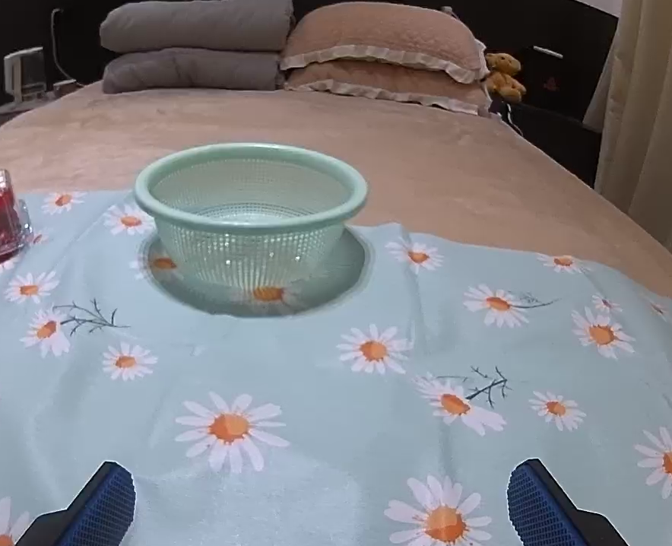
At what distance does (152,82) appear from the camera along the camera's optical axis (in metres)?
1.368

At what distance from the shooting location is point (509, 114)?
4.966 ft

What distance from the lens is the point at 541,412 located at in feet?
0.958

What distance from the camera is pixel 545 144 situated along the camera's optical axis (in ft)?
5.381

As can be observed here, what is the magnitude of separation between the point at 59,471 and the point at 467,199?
1.946 feet

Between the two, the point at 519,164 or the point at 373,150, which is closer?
the point at 373,150

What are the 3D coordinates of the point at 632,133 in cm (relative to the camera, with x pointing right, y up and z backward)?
(105.5, 53.3, -138.5)

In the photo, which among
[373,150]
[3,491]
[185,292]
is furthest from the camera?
[373,150]

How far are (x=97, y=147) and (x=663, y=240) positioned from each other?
5.138 feet

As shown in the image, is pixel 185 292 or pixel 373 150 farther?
pixel 373 150

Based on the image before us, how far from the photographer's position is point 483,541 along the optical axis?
207mm

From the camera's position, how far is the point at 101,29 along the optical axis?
1286 mm

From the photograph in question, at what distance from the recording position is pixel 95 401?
260 mm

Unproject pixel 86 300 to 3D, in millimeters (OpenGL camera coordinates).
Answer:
(-205, -18, -347)

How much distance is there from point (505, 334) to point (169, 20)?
1444 millimetres

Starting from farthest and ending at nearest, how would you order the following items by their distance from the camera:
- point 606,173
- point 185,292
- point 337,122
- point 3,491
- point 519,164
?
point 606,173
point 337,122
point 519,164
point 185,292
point 3,491

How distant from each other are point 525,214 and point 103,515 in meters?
0.653

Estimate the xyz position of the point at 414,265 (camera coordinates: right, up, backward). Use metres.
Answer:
(0.075, 0.008, -0.447)

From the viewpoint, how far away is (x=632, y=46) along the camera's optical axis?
132.2cm

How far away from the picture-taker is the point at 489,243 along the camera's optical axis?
1.709 ft

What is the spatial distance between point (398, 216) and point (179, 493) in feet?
1.372

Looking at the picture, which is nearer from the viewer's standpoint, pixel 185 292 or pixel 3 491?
pixel 3 491

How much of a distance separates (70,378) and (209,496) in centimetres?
13.4
